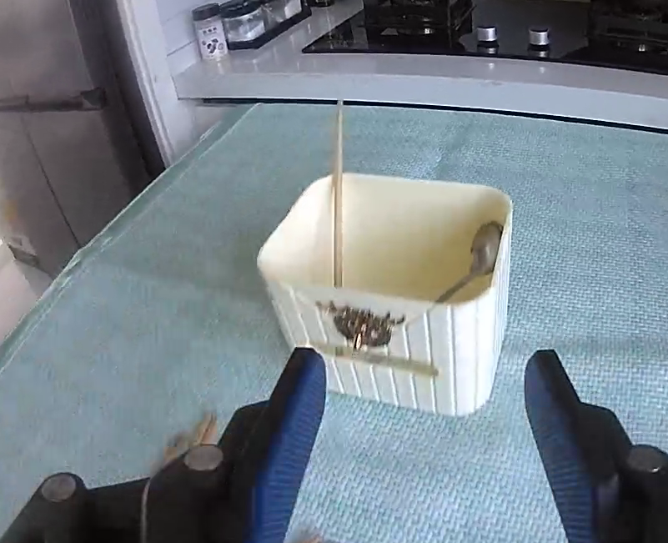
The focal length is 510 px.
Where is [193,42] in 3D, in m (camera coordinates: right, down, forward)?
(-0.306, -0.459, 0.955)

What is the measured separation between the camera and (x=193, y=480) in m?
0.078

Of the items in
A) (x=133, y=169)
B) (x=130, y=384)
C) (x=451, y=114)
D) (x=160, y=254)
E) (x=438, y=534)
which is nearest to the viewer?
(x=438, y=534)

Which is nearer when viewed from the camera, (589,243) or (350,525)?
(350,525)

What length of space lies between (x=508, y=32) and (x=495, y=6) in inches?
8.50

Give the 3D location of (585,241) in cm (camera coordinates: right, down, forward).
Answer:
(25.9, -2.8, 48.4)

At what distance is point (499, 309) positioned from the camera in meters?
0.341

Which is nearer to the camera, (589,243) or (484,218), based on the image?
(484,218)

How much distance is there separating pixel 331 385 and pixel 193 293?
8.21 inches

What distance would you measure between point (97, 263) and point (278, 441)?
0.594 metres

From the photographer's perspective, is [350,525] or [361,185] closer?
[350,525]

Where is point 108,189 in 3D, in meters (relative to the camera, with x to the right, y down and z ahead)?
(-0.570, -0.189, 1.186)

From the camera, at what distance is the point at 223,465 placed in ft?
0.269

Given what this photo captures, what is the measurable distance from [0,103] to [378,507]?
149.5 cm

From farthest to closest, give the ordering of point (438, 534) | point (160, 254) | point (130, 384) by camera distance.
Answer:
point (160, 254), point (130, 384), point (438, 534)

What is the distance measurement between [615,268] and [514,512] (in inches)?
10.60

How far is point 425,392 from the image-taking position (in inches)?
14.32

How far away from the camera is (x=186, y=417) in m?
0.421

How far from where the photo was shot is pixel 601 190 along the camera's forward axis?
1.766 feet

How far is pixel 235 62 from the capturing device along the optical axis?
0.921 m

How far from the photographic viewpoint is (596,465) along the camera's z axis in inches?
2.88

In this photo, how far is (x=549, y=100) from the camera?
651mm

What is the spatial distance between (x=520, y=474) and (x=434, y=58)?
0.662m
